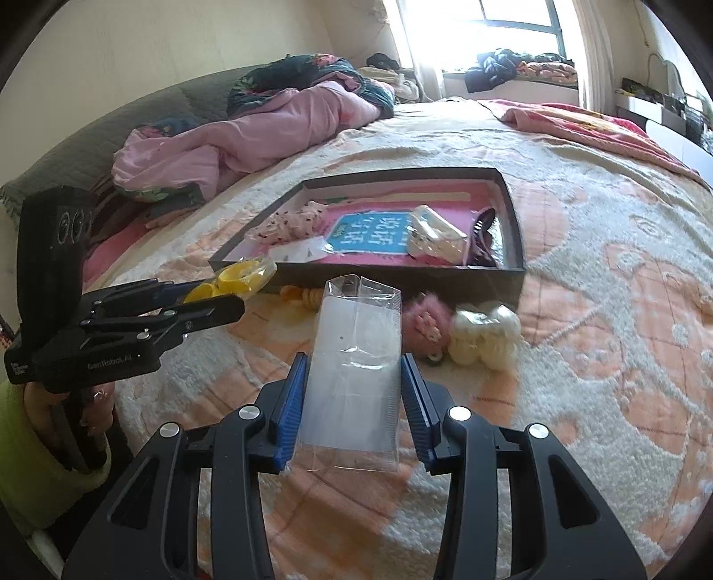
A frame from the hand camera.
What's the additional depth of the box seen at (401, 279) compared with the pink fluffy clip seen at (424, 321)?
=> 35 mm
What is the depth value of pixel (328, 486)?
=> 118 mm
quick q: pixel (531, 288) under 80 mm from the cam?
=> no
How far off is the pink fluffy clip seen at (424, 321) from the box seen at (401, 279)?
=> 44 mm
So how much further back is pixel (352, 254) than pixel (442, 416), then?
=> 199 mm
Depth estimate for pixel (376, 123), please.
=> 981 mm
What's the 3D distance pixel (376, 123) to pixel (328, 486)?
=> 1187 mm
